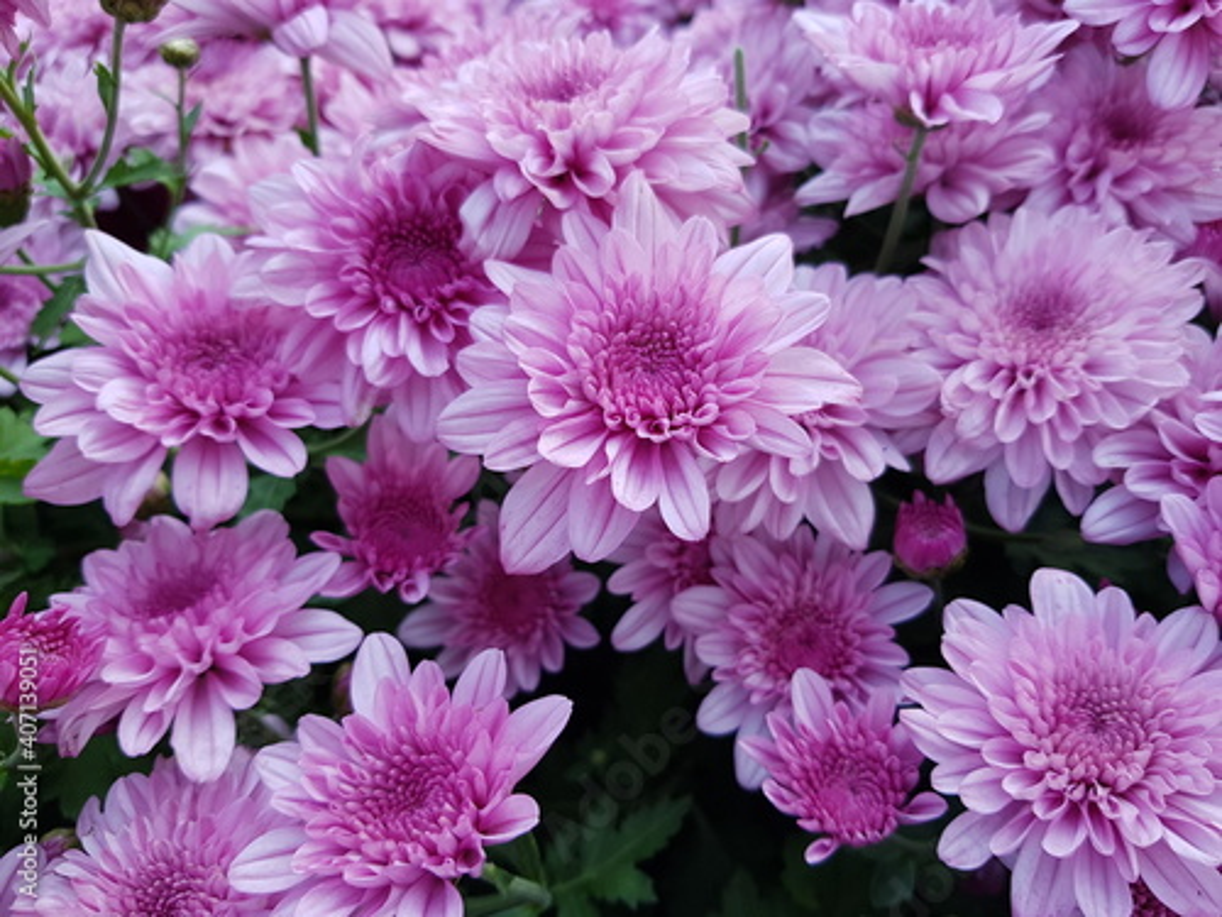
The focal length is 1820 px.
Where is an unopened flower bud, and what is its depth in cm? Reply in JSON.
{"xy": [929, 536], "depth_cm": 33.0}
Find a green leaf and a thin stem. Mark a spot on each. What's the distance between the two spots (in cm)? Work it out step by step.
Green leaf: pixel (140, 169), depth ~ 38.1 cm
Thin stem: pixel (108, 111), depth ~ 35.3 cm
Offset in the image plane ~ 0.7 cm
Depth offset = 38.1 - 35.3 = 2.8 cm
Straight-line distance = sqrt(offset in the image plane**2 + depth offset**2) = sqrt(0.7**2 + 2.8**2) = 2.9 cm
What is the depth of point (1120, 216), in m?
0.354
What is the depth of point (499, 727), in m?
0.304
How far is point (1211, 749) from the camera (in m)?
0.292
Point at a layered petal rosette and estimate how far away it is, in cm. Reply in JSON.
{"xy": [639, 377], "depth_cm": 30.4}
